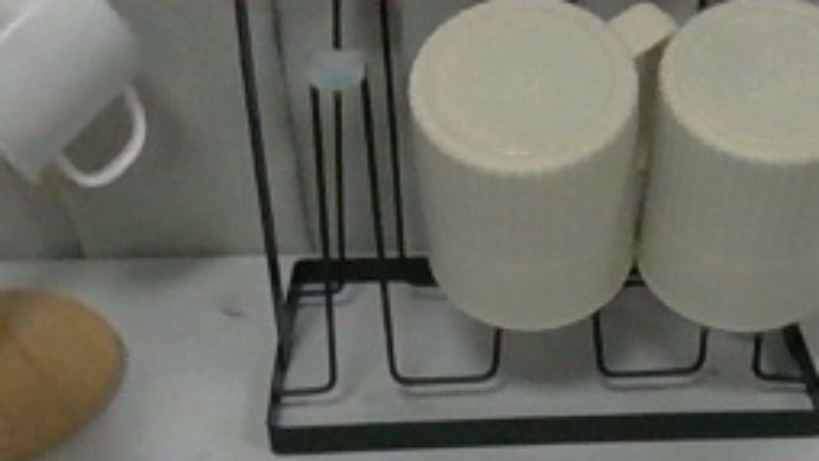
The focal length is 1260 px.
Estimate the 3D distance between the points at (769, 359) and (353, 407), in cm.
17.9
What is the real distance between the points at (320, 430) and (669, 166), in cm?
19.3
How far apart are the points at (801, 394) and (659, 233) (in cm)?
12.8
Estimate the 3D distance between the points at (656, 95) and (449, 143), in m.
0.07
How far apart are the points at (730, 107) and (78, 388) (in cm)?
29.1
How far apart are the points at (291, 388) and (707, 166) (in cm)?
21.3
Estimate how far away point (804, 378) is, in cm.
54.2
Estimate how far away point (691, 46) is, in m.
0.43
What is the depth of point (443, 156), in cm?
41.1
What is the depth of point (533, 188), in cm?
40.8
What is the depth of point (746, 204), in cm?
41.9
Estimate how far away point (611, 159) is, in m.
0.41
